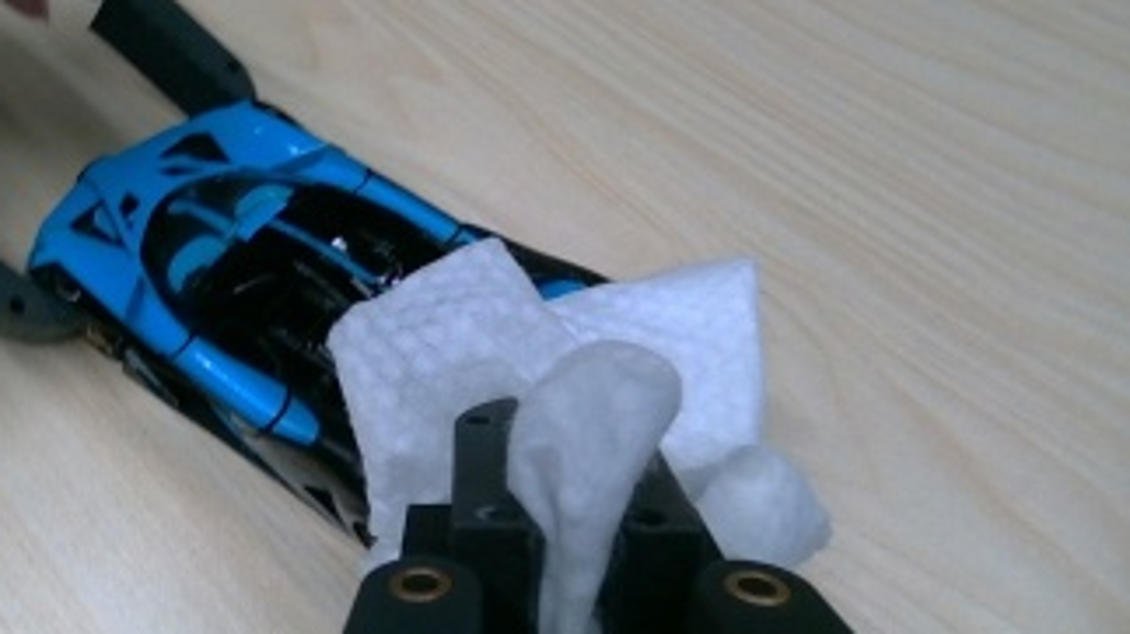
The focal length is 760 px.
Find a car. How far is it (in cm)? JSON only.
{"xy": [225, 232], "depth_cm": 15.6}
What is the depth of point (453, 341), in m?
0.086
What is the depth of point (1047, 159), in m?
0.200
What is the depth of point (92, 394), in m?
0.166
